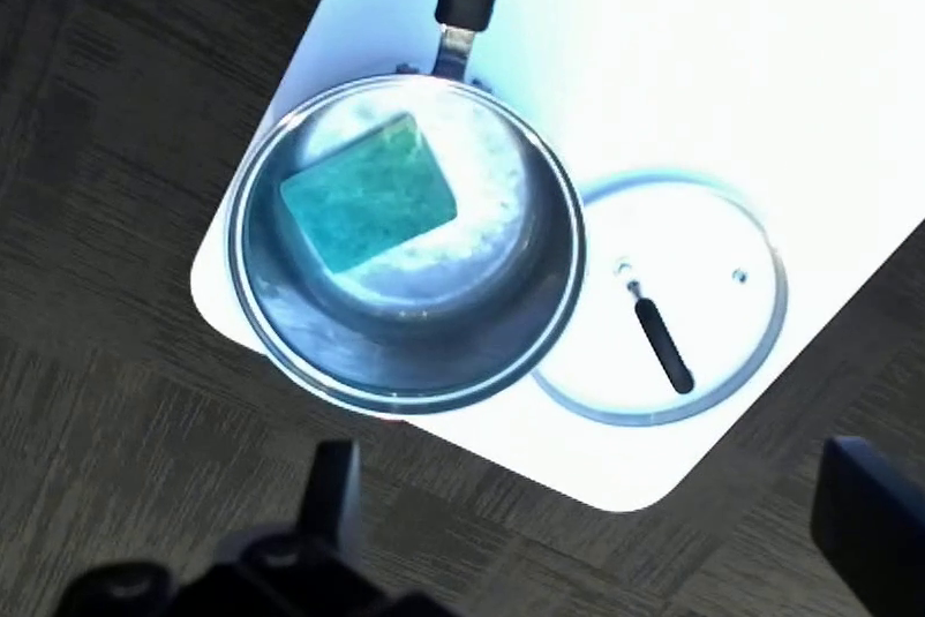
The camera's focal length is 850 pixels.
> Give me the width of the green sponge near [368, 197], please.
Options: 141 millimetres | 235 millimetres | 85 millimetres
85 millimetres
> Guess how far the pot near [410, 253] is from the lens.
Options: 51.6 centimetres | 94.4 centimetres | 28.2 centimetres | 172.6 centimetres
51.6 centimetres
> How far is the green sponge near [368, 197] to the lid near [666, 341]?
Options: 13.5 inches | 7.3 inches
7.3 inches
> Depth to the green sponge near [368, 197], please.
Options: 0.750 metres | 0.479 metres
0.479 metres
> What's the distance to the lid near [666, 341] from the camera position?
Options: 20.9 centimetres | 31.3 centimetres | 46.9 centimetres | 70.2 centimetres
46.9 centimetres
